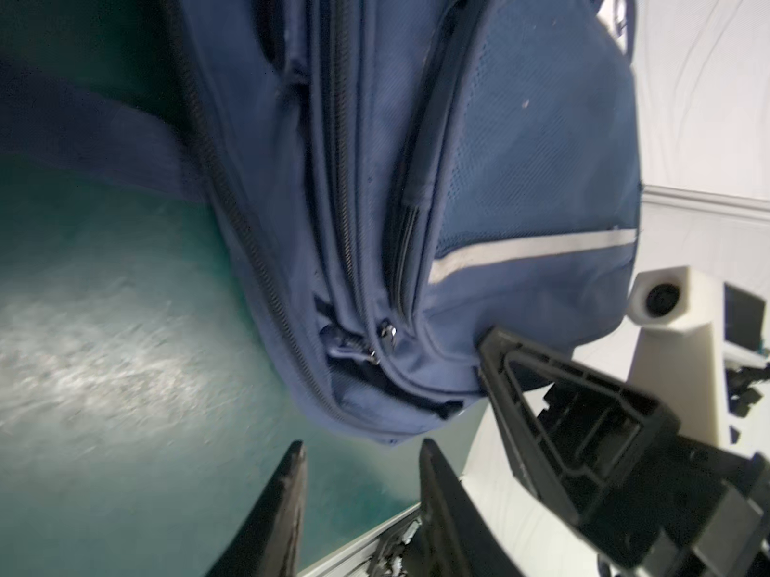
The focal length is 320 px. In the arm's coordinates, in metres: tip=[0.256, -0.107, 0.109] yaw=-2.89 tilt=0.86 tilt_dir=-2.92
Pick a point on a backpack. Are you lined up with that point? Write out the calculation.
Backpack: pixel (407, 155)
Going straight down, the gripper lands at: (208, 329)
Error right in the picture ≈ 0.060 m
Error up in the picture ≈ 0.071 m
Picture right, in the arm's axes = (cos(yaw), sin(yaw)) = (cos(-2.89), sin(-2.89)) = (-0.969, -0.249)
Picture up, in the arm's axes = (-sin(yaw), cos(yaw)) = (0.249, -0.969)
Move = error right × picture right + error up × picture up = 0.060 × (-0.969, -0.249) + 0.071 × (0.249, -0.969) = (-0.040, -0.084) m
Goal = tip + move = (0.256, -0.107) + (-0.040, -0.084) = (0.216, -0.191) m
Length of the move = √((-0.040)² + (-0.084)²) = 0.093 m
Lined up (within 0.02 m)? 0.093 ≥ 0.02, so no
